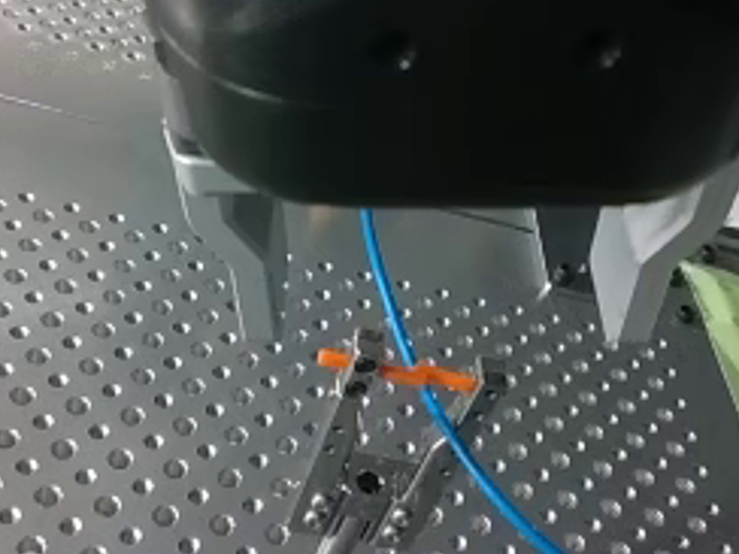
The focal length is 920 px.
What's farther from the viewpoint: pixel (x=16, y=461) or pixel (x=501, y=280)?
=> pixel (x=501, y=280)
Let me know the depth of pixel (x=352, y=473). Use cm. Digits only.
=> 20.8
How far into the scene is pixel (x=679, y=389), counting from the camera? Use cm. Digits only.
=> 45.5
Estimate, in the real 3D scene, the distance from pixel (x=570, y=331) to pixel (x=352, y=473). Use cm. Digits only.
=> 27.7
